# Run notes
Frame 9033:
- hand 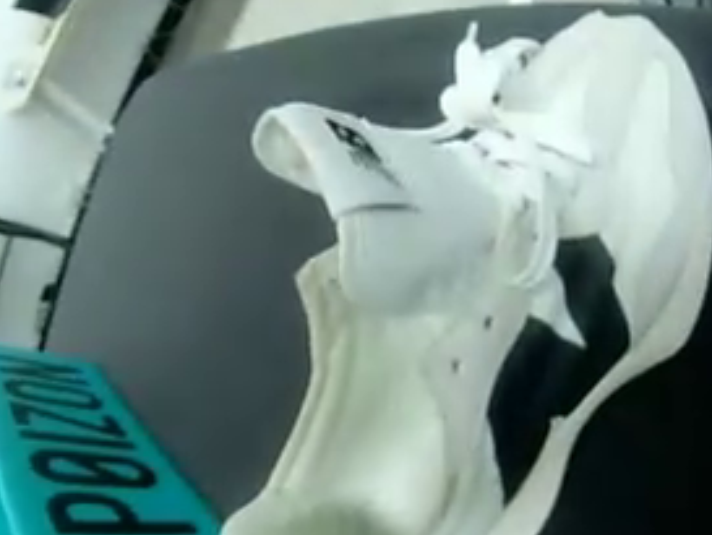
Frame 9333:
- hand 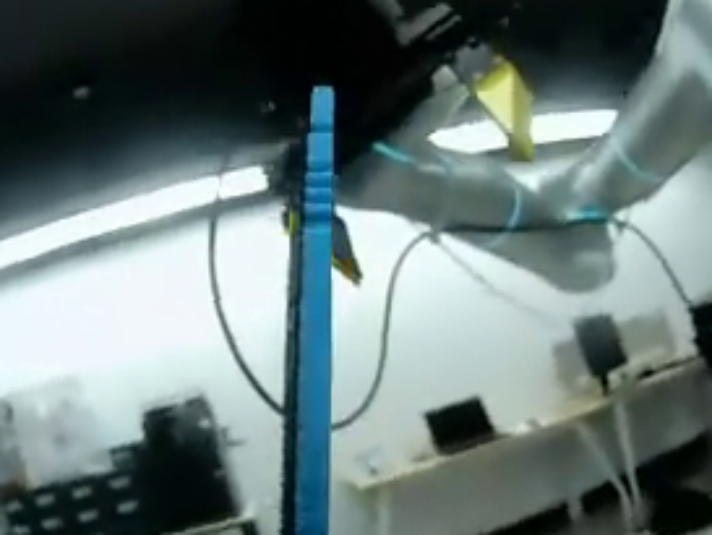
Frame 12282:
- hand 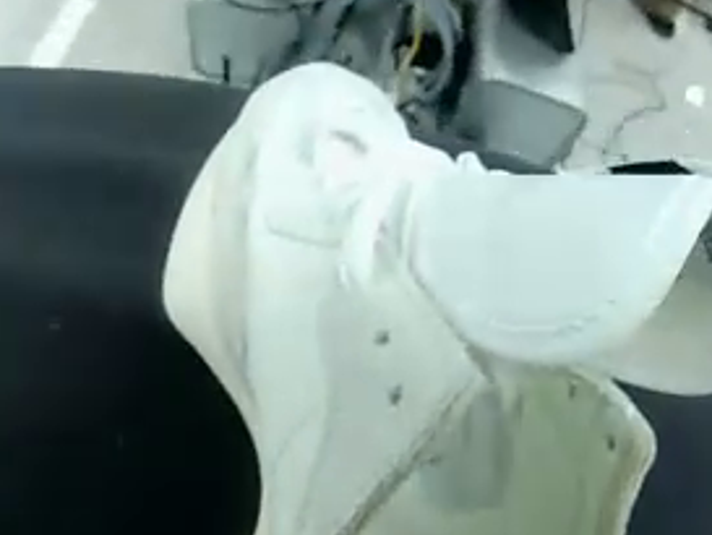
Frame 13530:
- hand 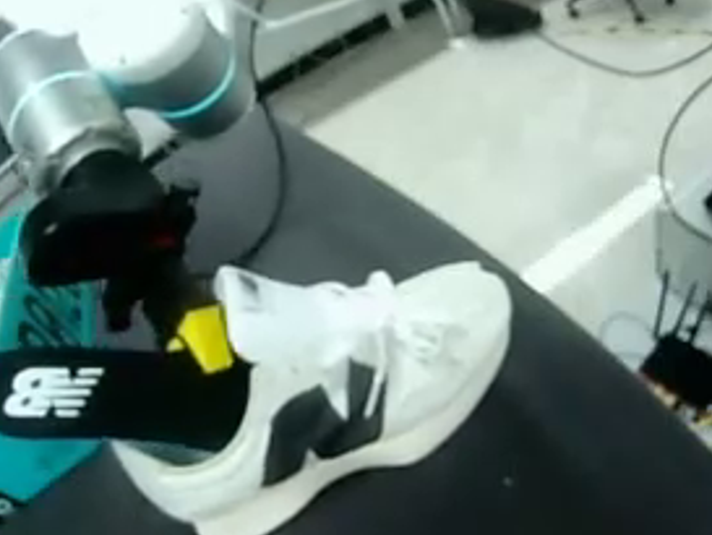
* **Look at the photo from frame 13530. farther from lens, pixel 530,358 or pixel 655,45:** Pixel 655,45
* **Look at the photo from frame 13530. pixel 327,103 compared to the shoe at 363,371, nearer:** The shoe at 363,371
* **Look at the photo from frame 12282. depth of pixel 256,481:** 21.5 cm
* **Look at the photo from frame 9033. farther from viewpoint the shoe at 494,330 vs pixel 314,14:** Pixel 314,14
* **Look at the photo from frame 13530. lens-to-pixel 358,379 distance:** 33.7 cm
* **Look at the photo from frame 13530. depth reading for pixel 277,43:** 323.1 cm
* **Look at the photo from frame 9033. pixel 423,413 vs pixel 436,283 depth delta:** 4.2 cm
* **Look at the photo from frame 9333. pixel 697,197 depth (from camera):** 390.8 cm
